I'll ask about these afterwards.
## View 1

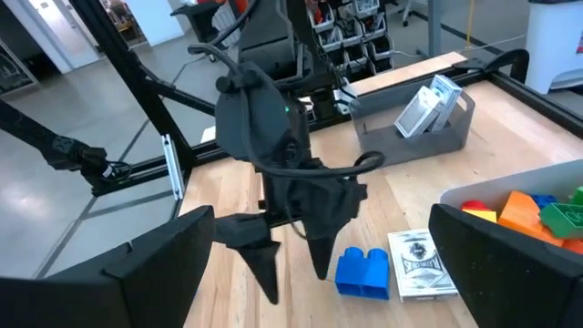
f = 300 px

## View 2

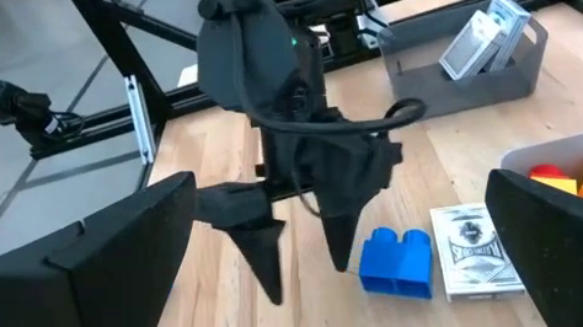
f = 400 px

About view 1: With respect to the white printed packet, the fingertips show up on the left side of the frame.
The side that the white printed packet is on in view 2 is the right.
